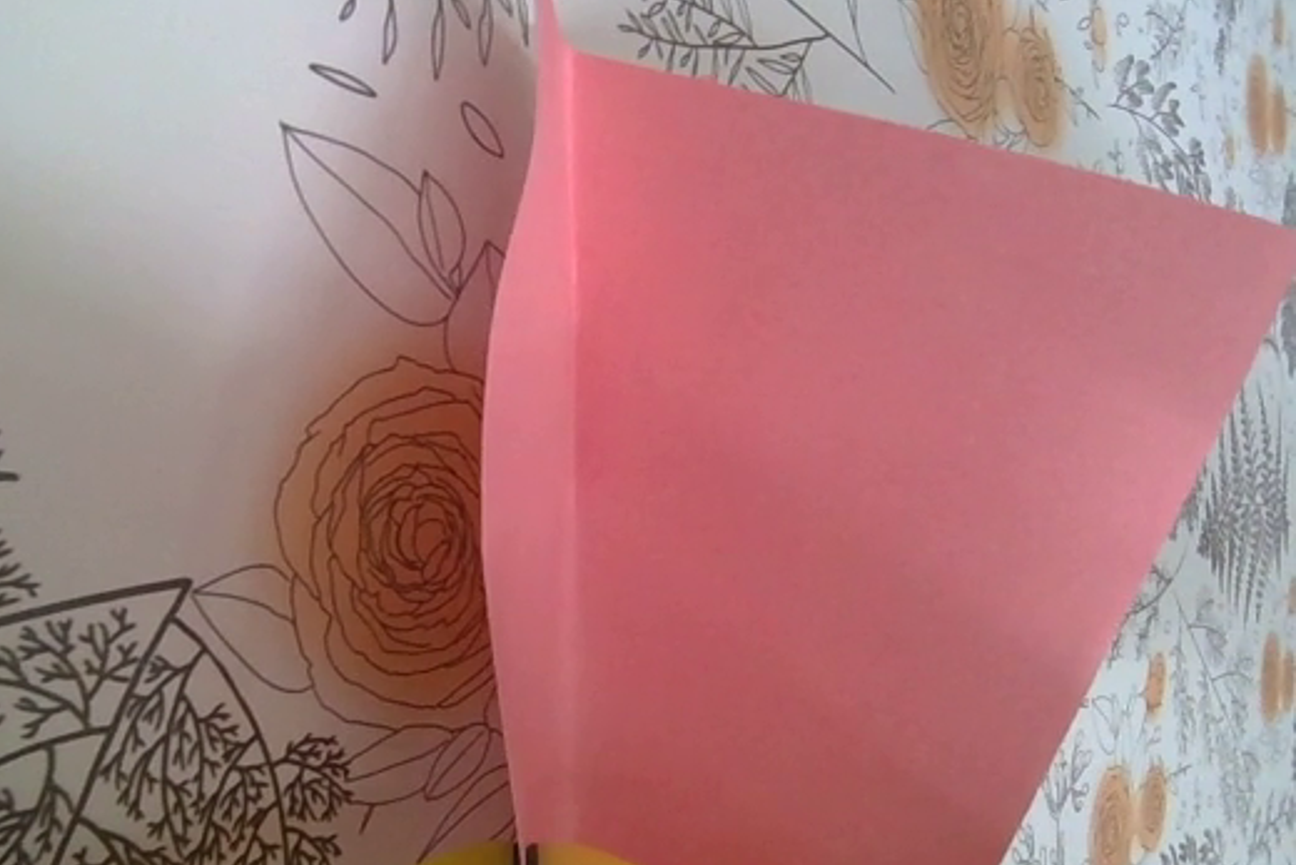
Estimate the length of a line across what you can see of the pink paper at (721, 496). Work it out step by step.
Actual span ≈ 6.6 cm
Edges: (487, 427), (1120, 616)
Span in the image = √((1120 − 487)² + (616 − 427)²) = 661 px
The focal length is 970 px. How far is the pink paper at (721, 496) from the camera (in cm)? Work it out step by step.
Depth = focal length × actual span / span in the image = 970 × 6.6 / 661 = 9.7 cm
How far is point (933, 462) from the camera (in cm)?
9.4
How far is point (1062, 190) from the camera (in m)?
0.085
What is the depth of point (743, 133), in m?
0.098
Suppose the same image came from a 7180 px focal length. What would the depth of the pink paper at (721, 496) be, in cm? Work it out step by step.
Depth = focal length × actual span / span in the image = 7180 × 6.6 / 661 = 71.7 cm
